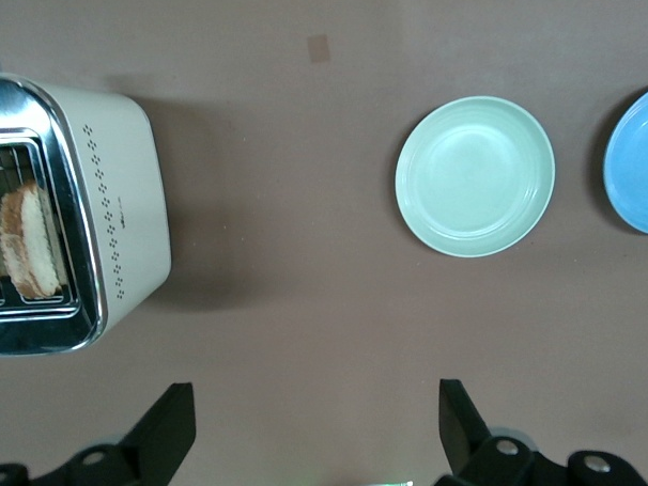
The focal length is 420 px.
- Estimate the distance from the camera to the toaster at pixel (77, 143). Answer in a sentence.
- The depth is 35.4 centimeters.
- Which way is the bread slice from the gripper, left or right? Tell me briefly.
- Left, judging by the image.
- Looking through the gripper camera, what's the vertical distance between the gripper's aim line and the bread slice? Tell me briefly.
- Just 3.9 centimeters up.
- How should I move, left or right, to get my gripper in line with the toaster? Tell me briefly.
- Hmm, left.
- Does the TCP fall short of the bread slice after 9 centimeters along its heading?
- yes
